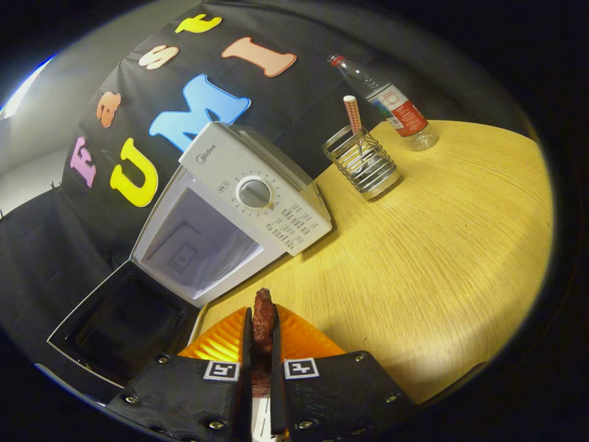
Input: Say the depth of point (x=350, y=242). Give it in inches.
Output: Around 9.6 in
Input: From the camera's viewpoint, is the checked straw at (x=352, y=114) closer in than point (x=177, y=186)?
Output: Yep
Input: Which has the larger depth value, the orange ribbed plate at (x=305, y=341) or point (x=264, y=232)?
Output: Point (x=264, y=232)
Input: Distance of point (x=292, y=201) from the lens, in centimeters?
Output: Around 25.1 cm
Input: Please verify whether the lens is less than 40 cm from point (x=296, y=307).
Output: Yep
